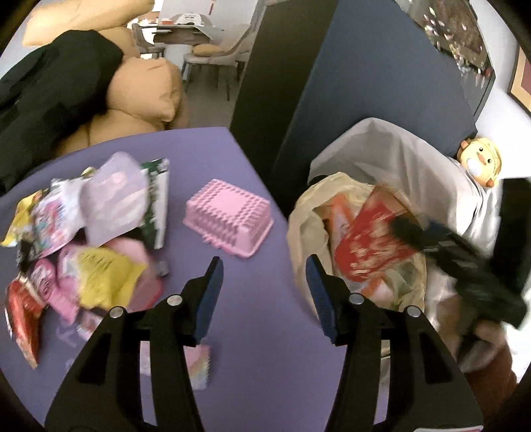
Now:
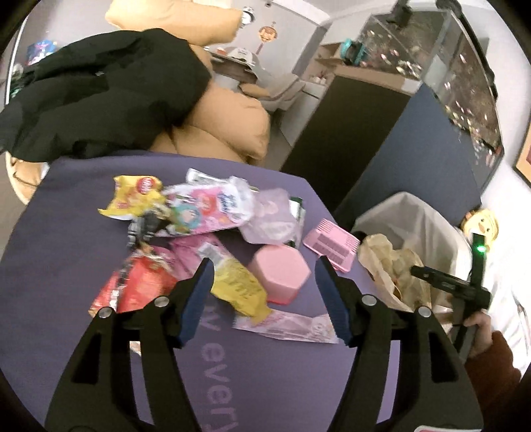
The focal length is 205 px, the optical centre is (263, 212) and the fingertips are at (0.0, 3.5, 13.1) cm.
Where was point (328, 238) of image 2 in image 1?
[205, 211]
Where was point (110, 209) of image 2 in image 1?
[6, 239]
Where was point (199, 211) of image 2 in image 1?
[47, 229]
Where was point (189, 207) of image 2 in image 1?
[43, 226]
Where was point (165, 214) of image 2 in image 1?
[30, 237]
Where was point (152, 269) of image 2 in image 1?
[19, 293]
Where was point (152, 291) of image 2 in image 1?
[20, 315]
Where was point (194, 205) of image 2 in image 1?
[46, 222]
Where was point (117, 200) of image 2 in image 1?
[11, 228]
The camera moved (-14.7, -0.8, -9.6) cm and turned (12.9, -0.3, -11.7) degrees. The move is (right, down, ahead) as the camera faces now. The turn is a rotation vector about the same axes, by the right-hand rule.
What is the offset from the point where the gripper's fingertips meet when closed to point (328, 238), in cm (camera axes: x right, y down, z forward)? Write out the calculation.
In image 1: (205, 211)
Lens distortion: small
Corrected for the turn = (205, 211) rotated by (-12.9, 0.3, 11.7) degrees = (202, 246)
Shift in x = 202 - 328 = -126 px
Pixels from centre = 202 - 263 = -61 px
Depth = (focal length * move right - pixels from centre * move ahead) / shift = (205 * (-14.7) - (-61) * (-9.6)) / (-126) = (-3013.5 - 585.6) / (-126) = -3599.1 / (-126) = 28.6 cm
Right of the camera: about 9.4 cm
Down from the camera: about 3.8 cm
From the fingertips = (right, down, depth) - fingertips = (9.4, 3.8, 28.6) - (0.0, 3.5, 13.1) = (9.4, 0.3, 15.5) cm
Would closing now pinch that exact spot? no
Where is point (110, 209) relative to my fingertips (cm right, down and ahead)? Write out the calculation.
In image 1: (6, 239)
Lens distortion: too large to triangulate
Depth by eye: about 17.7 cm
Right of the camera: about -16.6 cm
Down from the camera: about -0.4 cm
From the fingertips = (right, down, depth) - fingertips = (-16.6, -0.4, 17.7) - (0.0, 3.5, 13.1) = (-16.6, -3.9, 4.6) cm
Would closing now pinch that exact spot? no
